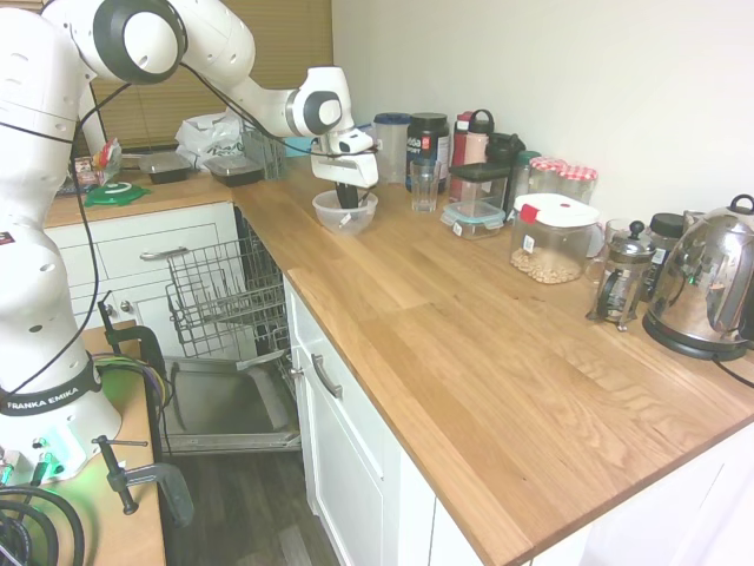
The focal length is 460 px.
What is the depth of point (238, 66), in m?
0.73
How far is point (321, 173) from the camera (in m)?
1.13
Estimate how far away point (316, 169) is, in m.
1.13
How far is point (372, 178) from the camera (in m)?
1.03
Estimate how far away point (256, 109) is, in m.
0.93
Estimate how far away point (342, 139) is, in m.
1.00
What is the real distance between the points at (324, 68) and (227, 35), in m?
0.27
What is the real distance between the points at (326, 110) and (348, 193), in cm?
22.6
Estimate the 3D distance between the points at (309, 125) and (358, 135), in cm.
14.2
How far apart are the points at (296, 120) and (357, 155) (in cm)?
15.1
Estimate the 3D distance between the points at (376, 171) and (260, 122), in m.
0.27
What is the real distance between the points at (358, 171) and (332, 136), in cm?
9.4
